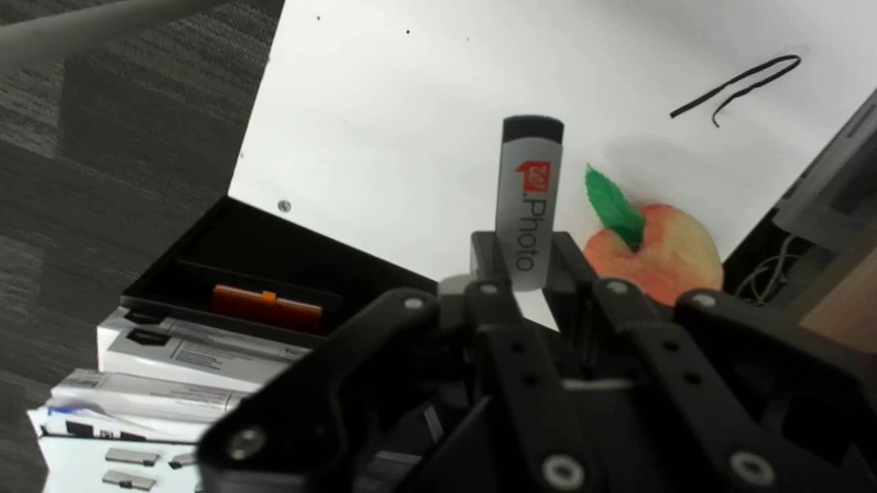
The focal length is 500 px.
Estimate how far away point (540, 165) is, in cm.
15.5
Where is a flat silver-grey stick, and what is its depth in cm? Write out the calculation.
Position in the image: (527, 212)
Edge pixels: (520, 291), (534, 116)
Apparent size = √((534 − 520)² + (291 − 116)²) = 176 px
Real size ≈ 5.6 cm
Distance = focal length × real size / apparent size = 500 × 5.6 / 176 = 15.9 cm
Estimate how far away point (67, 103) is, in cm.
129.0
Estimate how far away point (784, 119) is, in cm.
25.7
